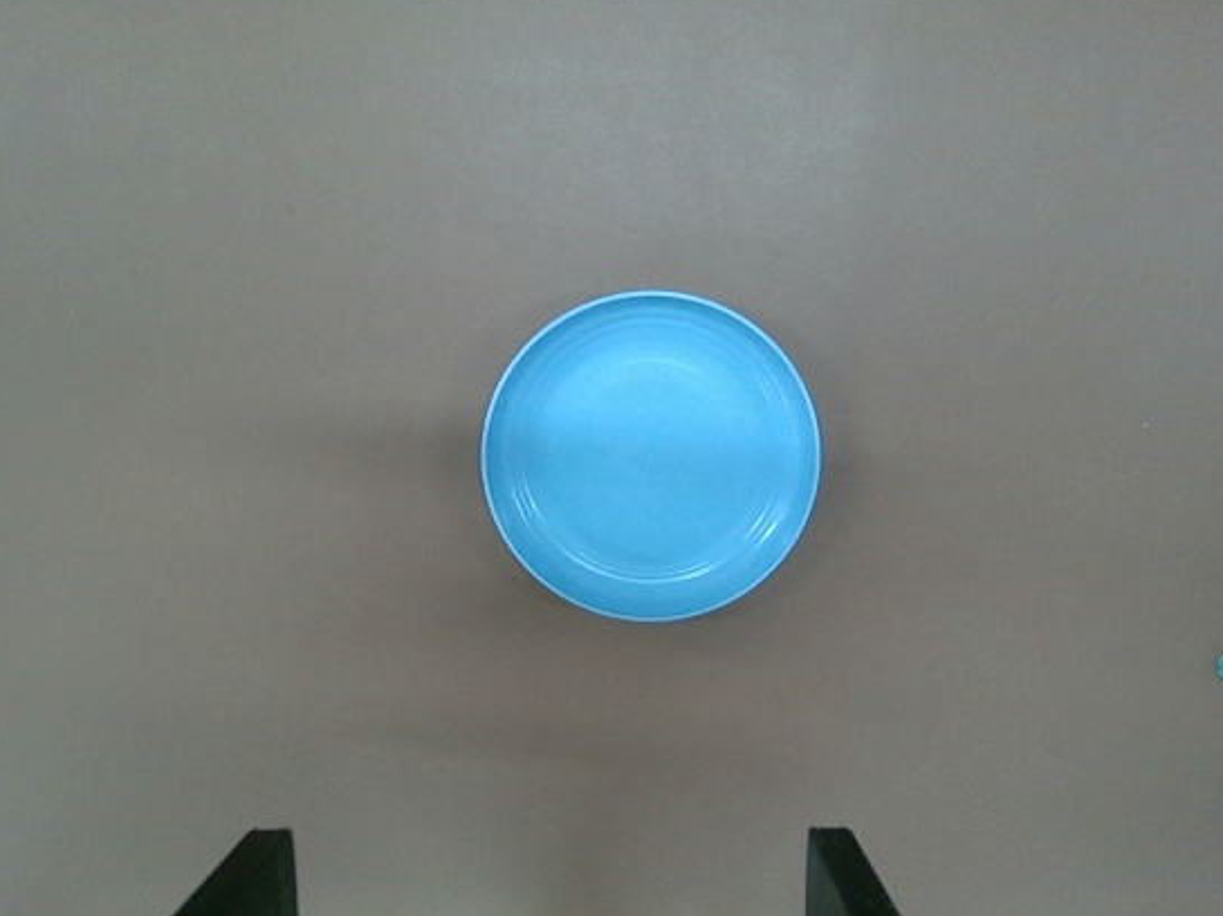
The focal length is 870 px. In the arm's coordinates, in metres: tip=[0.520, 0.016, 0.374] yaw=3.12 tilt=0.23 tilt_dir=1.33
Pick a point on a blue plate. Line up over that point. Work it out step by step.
Blue plate: pixel (649, 438)
Going straight down, the gripper lands at: (622, 425)
Offset right in the picture ≈ 0.016 m
Offset up in the picture ≈ -0.009 m
Picture right, in the arm's axes = (cos(yaw), sin(yaw)) = (cos(3.12), sin(3.12)) = (-1.000, 0.022)
Picture up, in the arm's axes = (-sin(yaw), cos(yaw)) = (-0.022, -1.000)
Move = offset right × picture right + offset up × picture up = 0.016 × (-1.000, 0.022) + (-0.009) × (-0.022, -1.000) = (-0.016, 0.009) m
New position = tip + move = (0.520, 0.016) + (-0.016, 0.009) = (0.504, 0.025) m
Length of the move = √((-0.016)² + 0.009²) = 0.018 m
Lined up before the move (within 0.02 m)? 0.018 < 0.02, so yes
